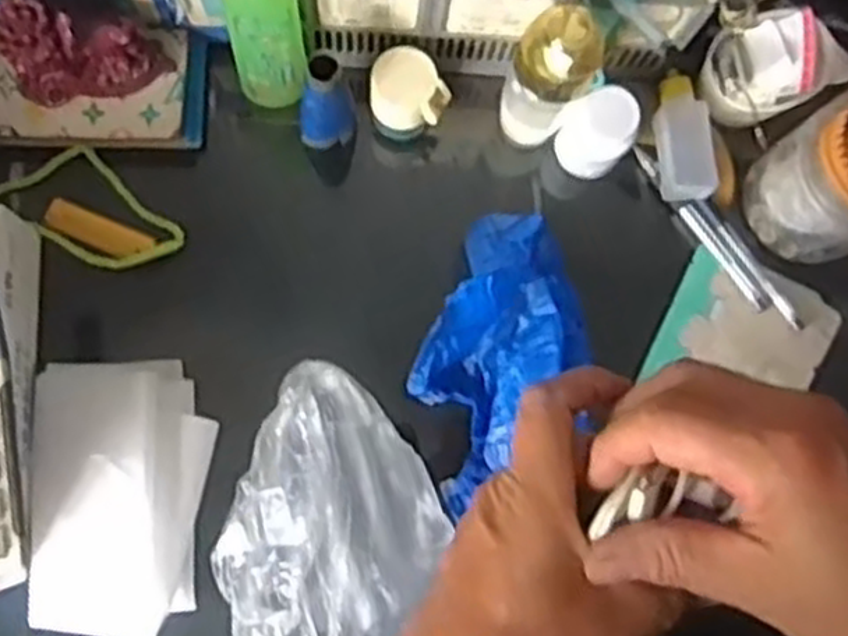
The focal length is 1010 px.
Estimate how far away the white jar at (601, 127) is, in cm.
65.0
